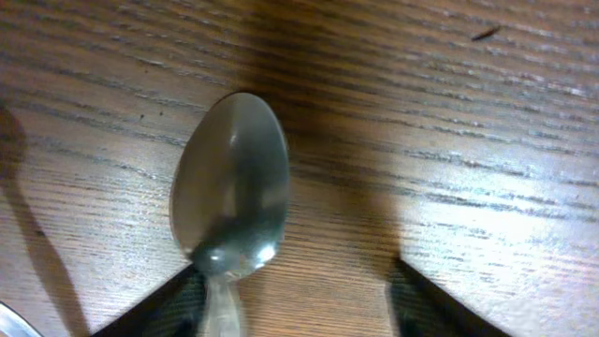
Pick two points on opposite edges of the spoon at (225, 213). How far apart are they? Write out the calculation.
True size ≈ 3.0 cm
Opposite edges: (170, 205), (283, 223)
Size in pixels = √((283 - 170)² + (223 - 205)²) = 114 px
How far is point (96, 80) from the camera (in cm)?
6.7
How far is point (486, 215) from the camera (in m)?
0.084
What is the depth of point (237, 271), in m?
0.083
